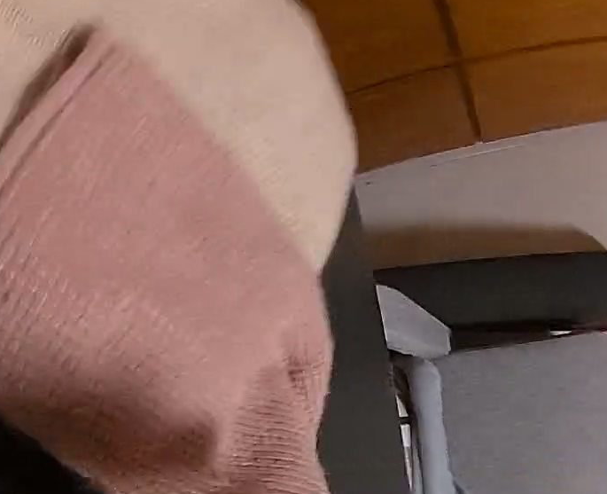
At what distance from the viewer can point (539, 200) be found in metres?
1.281

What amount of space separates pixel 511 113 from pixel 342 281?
3.271ft

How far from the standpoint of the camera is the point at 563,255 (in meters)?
1.098

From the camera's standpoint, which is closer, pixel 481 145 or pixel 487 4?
pixel 487 4

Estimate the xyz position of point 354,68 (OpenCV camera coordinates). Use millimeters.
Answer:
(95, -349, 1010)

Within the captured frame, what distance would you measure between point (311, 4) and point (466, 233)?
0.730 m

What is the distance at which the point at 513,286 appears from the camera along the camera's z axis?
1.063 meters

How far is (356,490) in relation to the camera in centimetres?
33.3

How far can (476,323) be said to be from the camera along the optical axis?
3.421ft

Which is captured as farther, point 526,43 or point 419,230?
point 419,230

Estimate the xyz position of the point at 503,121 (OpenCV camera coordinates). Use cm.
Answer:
(48.2, -33.4, 127.0)

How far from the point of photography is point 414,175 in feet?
4.671

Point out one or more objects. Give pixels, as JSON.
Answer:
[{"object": "pink sleeve", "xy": [143, 347]}]

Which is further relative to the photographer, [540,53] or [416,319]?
[540,53]

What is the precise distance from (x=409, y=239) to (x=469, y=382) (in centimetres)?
49.5

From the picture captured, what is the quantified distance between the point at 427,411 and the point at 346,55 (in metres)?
0.643

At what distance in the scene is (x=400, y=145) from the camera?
1.359 meters

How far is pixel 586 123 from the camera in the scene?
50.50 inches
